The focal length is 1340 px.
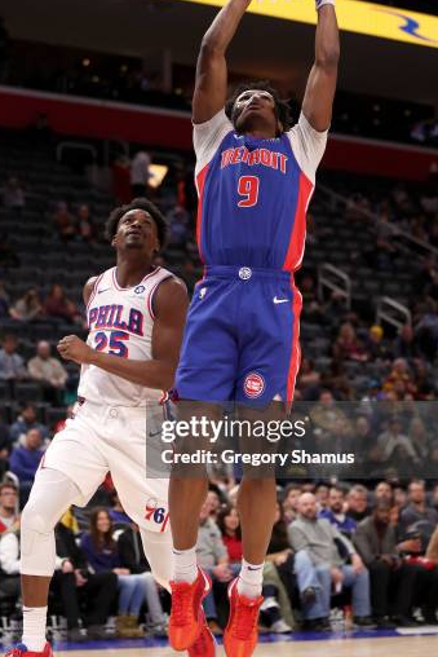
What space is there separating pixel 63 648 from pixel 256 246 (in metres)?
6.04

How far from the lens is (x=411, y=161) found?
29237mm

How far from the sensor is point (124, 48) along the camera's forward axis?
2810cm

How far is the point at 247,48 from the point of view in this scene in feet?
90.7

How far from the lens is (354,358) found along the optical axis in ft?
64.6

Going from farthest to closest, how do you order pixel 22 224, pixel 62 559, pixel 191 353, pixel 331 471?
pixel 22 224 → pixel 62 559 → pixel 331 471 → pixel 191 353

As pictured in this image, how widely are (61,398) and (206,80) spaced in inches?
405

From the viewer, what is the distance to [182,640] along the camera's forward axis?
570 centimetres

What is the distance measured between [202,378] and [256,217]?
0.73 m

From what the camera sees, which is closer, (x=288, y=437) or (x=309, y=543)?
(x=288, y=437)

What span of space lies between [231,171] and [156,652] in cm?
559

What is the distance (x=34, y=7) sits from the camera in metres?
25.1

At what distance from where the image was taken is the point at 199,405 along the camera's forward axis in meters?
5.61

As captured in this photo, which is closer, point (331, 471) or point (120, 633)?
point (331, 471)

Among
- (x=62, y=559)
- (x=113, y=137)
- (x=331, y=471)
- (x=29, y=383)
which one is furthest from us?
(x=113, y=137)

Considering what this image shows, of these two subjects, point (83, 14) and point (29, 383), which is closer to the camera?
point (29, 383)

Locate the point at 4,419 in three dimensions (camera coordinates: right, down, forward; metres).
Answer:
(-2.41, 1.02, 15.06)

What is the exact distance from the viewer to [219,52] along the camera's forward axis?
19.3 feet

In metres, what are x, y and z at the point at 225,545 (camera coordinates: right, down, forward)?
(0.06, 2.00, 12.44)

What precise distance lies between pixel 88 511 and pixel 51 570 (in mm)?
7347

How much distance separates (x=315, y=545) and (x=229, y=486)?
1.59 metres

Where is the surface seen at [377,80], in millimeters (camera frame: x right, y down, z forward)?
(3569, -5556, 30061)

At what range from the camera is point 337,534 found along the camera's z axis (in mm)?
13161
